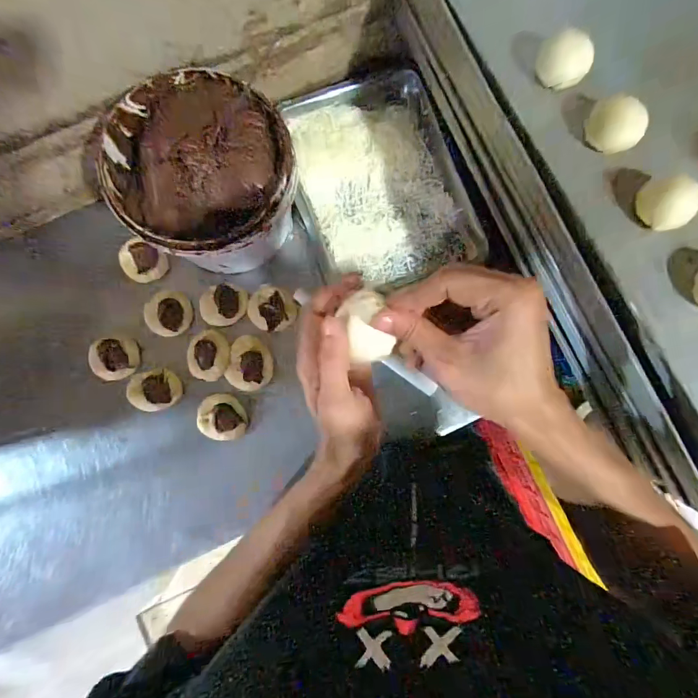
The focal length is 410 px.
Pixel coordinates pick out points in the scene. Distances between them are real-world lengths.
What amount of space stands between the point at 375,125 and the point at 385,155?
0.165 feet

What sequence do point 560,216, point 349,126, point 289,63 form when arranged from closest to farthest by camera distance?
1. point 560,216
2. point 289,63
3. point 349,126

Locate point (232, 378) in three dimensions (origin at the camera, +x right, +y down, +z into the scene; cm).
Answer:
(-17.4, 4.4, 61.5)

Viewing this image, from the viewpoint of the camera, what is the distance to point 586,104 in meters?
0.47

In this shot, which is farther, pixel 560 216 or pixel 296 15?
pixel 296 15

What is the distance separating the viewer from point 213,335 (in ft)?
2.01

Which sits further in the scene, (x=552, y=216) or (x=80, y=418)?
(x=80, y=418)

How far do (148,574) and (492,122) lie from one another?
752 mm

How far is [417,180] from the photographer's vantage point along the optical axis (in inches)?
25.98

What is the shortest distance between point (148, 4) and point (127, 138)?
0.14 metres

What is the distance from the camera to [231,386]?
0.61m

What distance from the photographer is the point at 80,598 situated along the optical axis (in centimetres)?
60.2

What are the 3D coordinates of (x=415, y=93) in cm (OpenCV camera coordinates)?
(10.6, -41.0, 65.8)

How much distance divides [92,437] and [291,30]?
25.09 inches

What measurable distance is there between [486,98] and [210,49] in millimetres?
340

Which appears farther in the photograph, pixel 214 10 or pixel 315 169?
pixel 315 169

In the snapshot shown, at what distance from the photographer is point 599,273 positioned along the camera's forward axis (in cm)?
40.2

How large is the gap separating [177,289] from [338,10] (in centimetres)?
43.9

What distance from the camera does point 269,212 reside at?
495 millimetres

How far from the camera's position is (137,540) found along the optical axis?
1.980 ft

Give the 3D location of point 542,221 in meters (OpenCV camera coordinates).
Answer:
(0.212, -0.140, 0.451)

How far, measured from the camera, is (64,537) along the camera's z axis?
0.61m

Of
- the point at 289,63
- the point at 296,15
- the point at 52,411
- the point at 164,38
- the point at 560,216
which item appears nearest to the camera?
the point at 560,216
